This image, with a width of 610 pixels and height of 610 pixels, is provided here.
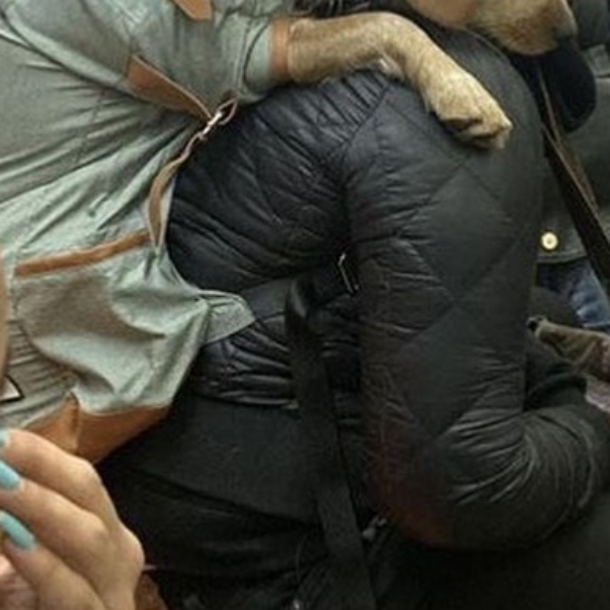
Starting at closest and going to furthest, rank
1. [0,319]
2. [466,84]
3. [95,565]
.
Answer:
[0,319] → [95,565] → [466,84]

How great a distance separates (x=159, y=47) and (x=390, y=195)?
0.26m

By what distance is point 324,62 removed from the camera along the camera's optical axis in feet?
5.19

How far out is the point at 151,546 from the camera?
1675 mm

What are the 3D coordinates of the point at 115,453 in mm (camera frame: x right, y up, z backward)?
(-178, -139, -1666)

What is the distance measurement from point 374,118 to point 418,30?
12cm

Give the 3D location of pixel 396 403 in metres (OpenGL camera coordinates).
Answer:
(0.08, -0.09, -1.54)

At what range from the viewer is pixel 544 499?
1.60 metres

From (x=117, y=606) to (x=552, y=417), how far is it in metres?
0.75

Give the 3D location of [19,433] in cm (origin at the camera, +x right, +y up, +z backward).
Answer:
(-16, -7, -100)

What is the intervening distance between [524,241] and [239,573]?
41cm

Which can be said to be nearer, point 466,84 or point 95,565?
point 95,565

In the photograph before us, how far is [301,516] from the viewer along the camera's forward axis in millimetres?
1638

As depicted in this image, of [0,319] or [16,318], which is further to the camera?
[16,318]

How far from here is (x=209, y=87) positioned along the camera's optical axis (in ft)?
5.23

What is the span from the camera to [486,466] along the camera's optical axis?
155cm

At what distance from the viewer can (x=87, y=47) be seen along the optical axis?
1.62m

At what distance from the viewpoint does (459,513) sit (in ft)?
5.12

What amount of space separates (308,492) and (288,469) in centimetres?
3

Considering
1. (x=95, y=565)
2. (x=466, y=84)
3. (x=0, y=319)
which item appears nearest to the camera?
(x=0, y=319)

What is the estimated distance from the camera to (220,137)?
163 cm

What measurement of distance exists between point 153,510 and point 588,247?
0.56m

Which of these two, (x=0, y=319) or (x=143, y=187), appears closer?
(x=0, y=319)
